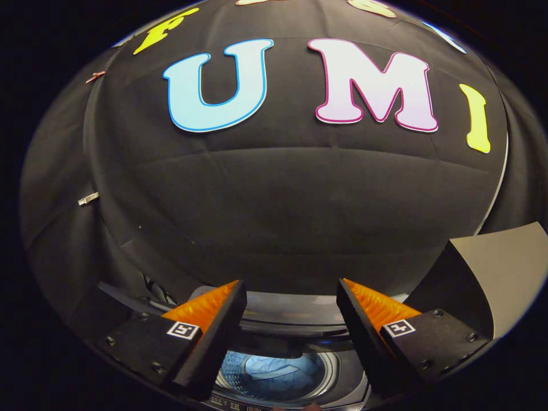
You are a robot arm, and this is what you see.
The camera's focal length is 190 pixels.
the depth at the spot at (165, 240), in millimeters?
approx. 619 mm
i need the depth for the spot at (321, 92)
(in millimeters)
approx. 344 mm
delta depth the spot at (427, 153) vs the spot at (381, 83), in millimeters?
approx. 57 mm
